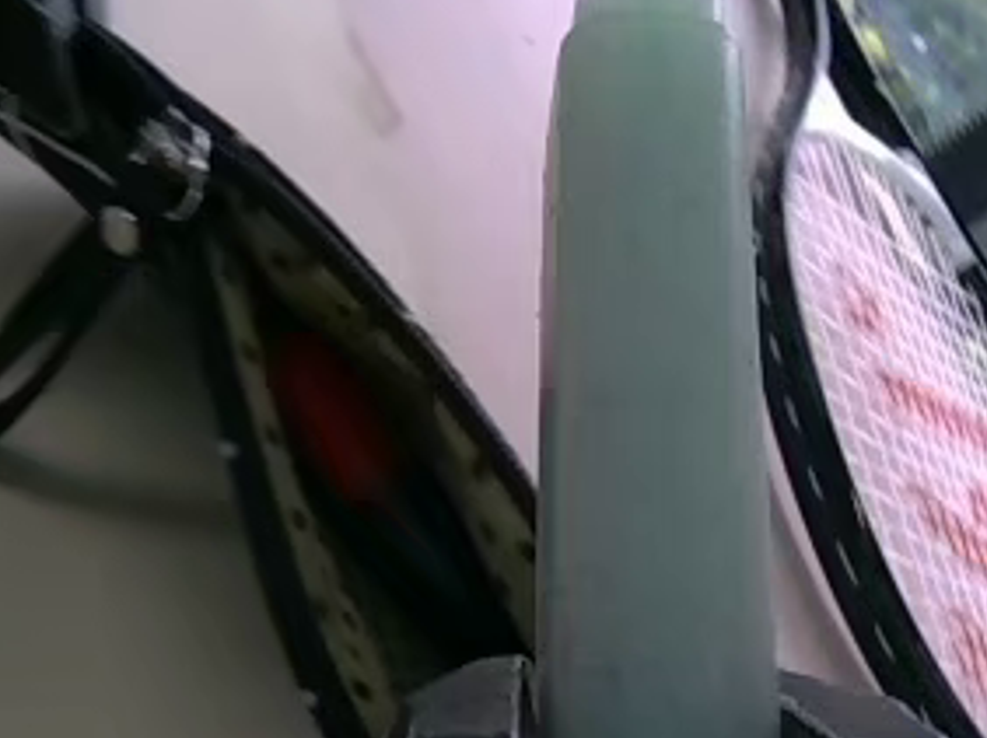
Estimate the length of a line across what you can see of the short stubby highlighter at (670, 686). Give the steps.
Real size ≈ 1.5 cm
Edge pixels: (536, 698), (773, 678)
Apparent size = √((773 - 536)² + (698 - 678)²) = 238 px
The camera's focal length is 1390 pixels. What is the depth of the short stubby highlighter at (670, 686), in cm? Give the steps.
Distance = focal length · real size / apparent size = 1390 · 1.5 / 238 = 8.8 cm
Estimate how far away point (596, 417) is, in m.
0.10
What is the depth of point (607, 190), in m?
0.10
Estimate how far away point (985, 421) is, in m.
0.54
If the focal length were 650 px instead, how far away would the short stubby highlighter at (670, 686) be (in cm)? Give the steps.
Distance = focal length · real size / apparent size = 650 · 1.5 / 238 = 4.1 cm
